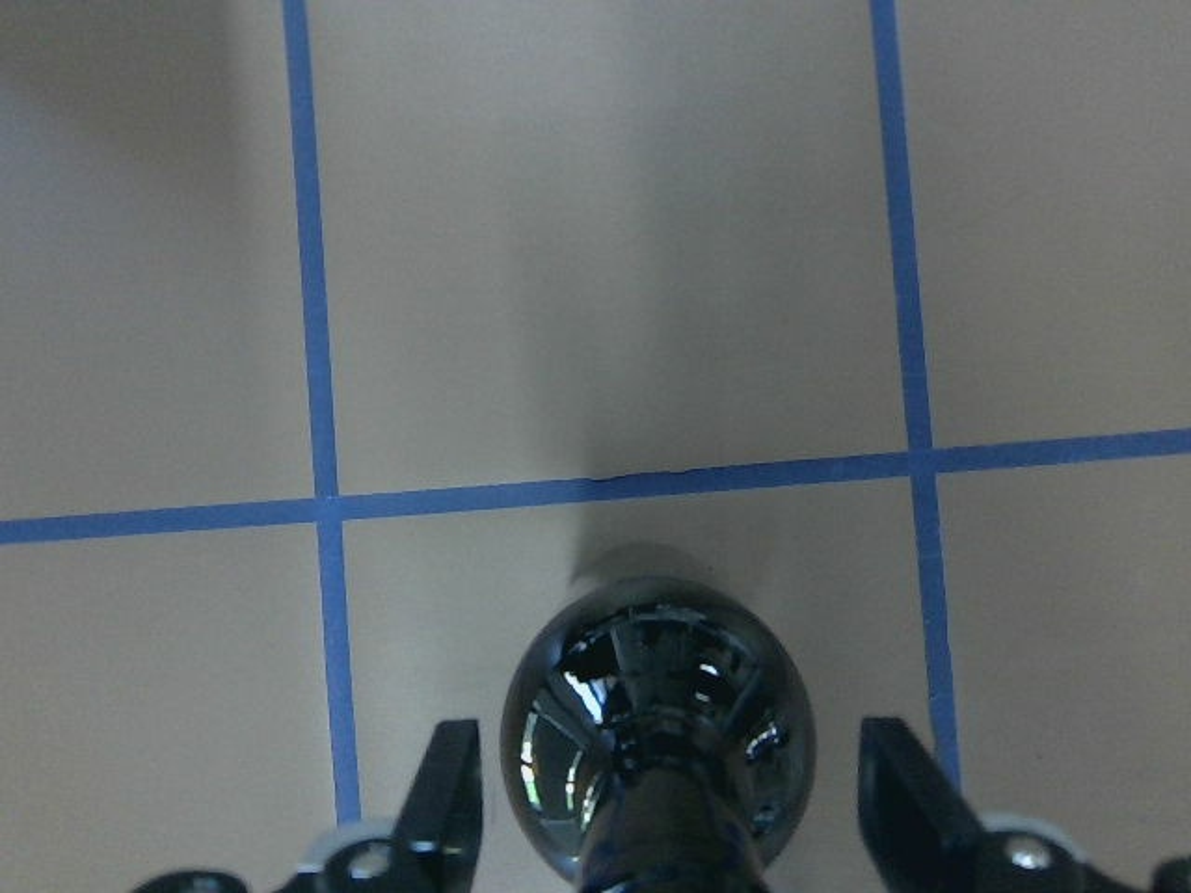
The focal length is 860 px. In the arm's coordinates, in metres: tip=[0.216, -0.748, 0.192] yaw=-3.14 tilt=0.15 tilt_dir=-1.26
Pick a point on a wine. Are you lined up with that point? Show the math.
Wine: at (657, 717)
Spot straight below the gripper: (663, 722)
Offset right in the picture ≈ -0.001 m
Offset up in the picture ≈ 0.001 m
Picture right, in the arm's axes = (cos(yaw), sin(yaw)) = (cos(-3.14), sin(-3.14)) = (-1.000, -0.002)
Picture up, in the arm's axes = (-sin(yaw), cos(yaw)) = (0.002, -1.000)
Move = offset right × picture right + offset up × picture up = -0.001 × (-1.000, -0.002) + 0.001 × (0.002, -1.000) = (0.001, -0.001) m
New position = tip + move = (0.216, -0.748) + (0.001, -0.001) = (0.217, -0.749) m
Length of the move = √(0.001² + (-0.001)²) = 0.001 m
Lined up (within 0.02 m)? 0.001 < 0.02, so yes
